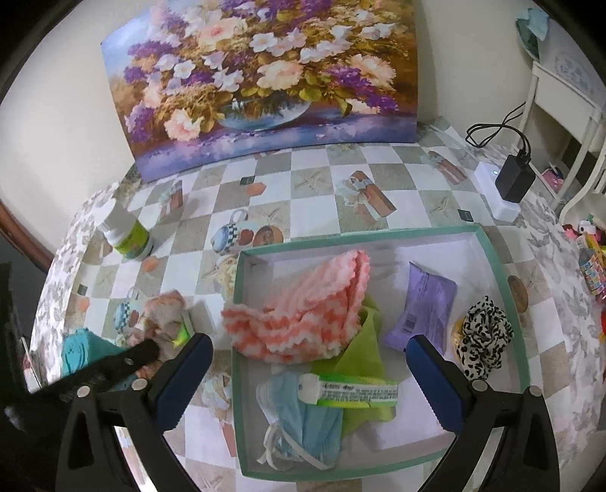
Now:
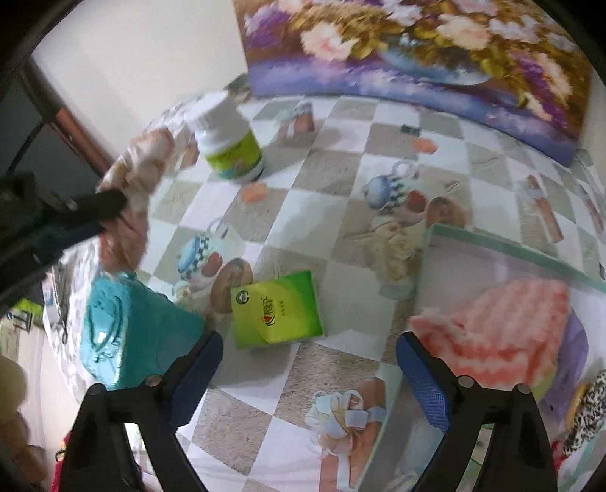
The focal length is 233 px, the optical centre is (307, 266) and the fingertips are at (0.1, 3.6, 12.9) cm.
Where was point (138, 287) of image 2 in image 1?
[91, 335]
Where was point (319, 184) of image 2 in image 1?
[185, 246]
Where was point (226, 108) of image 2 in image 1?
[117, 212]
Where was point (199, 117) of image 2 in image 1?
[102, 223]
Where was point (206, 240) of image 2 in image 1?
[127, 304]
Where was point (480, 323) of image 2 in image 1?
[286, 303]
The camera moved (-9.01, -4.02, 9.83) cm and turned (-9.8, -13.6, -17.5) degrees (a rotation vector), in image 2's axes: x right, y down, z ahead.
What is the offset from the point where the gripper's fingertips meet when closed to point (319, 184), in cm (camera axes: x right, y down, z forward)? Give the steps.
Same point in image 1: (185, 246)
Lens distortion: too large to triangulate
Depth by eye ≈ 22.6 cm
Right of the camera ≈ 1.2 cm
Down from the camera ≈ -8.3 cm
Offset = (right, down, depth) − fingertips = (1.2, -8.3, 22.6) − (0.1, 3.6, 12.9) = (1.1, -11.9, 9.7) cm
Is that point where the fingertips would close? no
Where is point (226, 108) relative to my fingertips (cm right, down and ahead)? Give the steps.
Same point in image 1: (117, 212)
Lens distortion: too large to triangulate
Depth by eye ≈ 16.6 cm
Right of the camera ≈ -7.3 cm
Down from the camera ≈ -14.4 cm
Offset = (right, down, depth) − fingertips = (-7.3, -14.4, 16.6) − (0.1, 3.6, 12.9) = (-7.4, -18.0, 3.7) cm
Is that point where the fingertips would close? no
